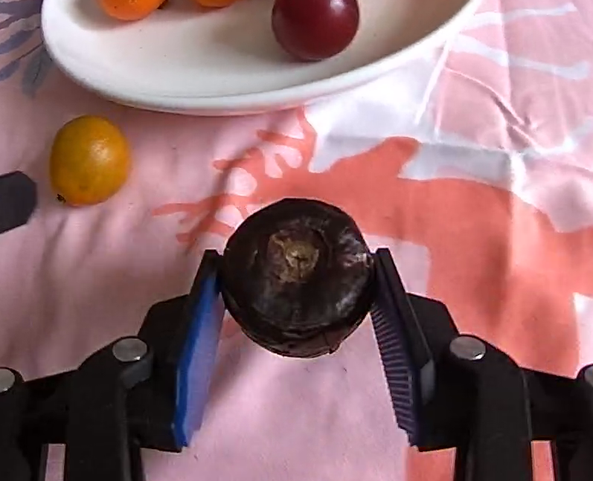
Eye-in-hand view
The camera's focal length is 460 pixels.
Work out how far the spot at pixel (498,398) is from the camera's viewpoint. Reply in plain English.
The spot at pixel (498,398) appears at a camera distance of 68 mm.
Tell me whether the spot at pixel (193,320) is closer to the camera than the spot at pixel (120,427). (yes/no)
No.
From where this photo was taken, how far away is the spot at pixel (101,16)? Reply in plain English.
In this image, the depth of the spot at pixel (101,16) is roughly 225 mm.
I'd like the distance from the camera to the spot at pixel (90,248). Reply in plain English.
From where the picture was taken, the spot at pixel (90,248) is about 176 mm away.
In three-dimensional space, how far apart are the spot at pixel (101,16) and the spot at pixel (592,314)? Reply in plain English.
The distance of the spot at pixel (101,16) from the spot at pixel (592,314) is about 282 mm.
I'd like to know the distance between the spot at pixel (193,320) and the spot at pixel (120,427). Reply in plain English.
The vector from the spot at pixel (193,320) to the spot at pixel (120,427) has a length of 32 mm.
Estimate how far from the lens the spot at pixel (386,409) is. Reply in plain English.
The spot at pixel (386,409) sits 139 mm from the camera.
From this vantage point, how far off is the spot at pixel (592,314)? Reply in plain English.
The scene depth at the spot at pixel (592,314) is 136 mm.
